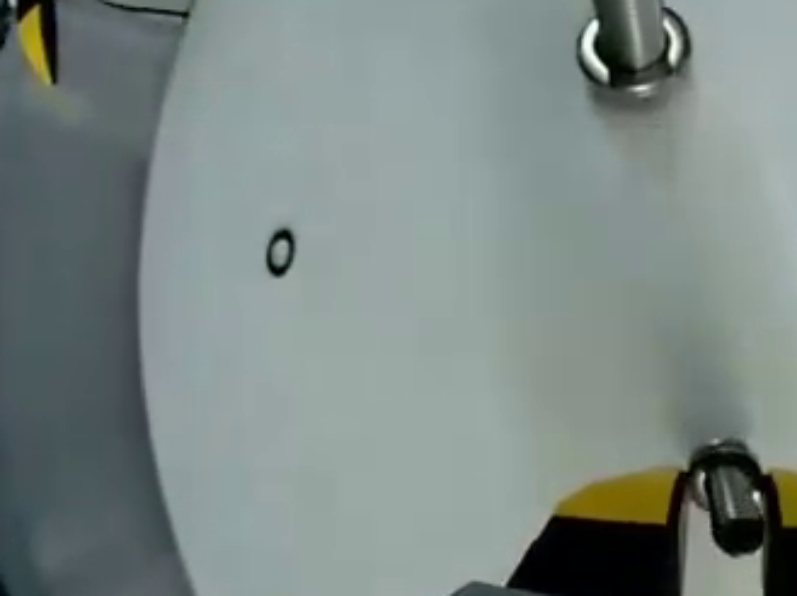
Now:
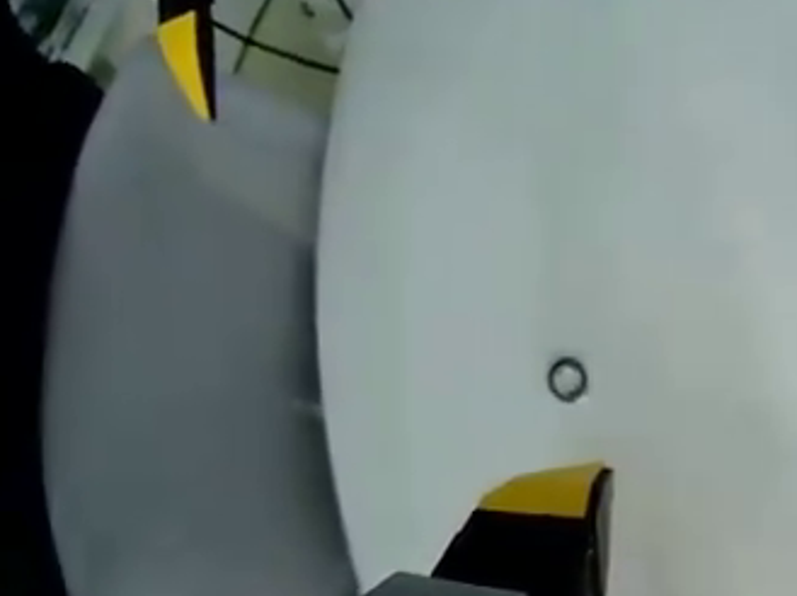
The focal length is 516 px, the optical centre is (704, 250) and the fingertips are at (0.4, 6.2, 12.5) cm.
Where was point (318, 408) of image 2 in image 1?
[137, 332]
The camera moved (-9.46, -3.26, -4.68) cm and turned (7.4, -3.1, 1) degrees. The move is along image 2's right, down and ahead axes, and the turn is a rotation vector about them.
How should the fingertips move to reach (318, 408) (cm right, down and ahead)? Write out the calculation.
Same point in image 1: (137, 332)
Lens distortion: too large to triangulate
Depth ≈ 20.6 cm
Right of the camera ≈ -20.3 cm
Down from the camera ≈ 8.3 cm
Offset = (right, down, depth) - fingertips = (-20.3, 8.3, 20.6) - (0.4, 6.2, 12.5) = (-20.7, 2.1, 8.1) cm
Between the fingers? no
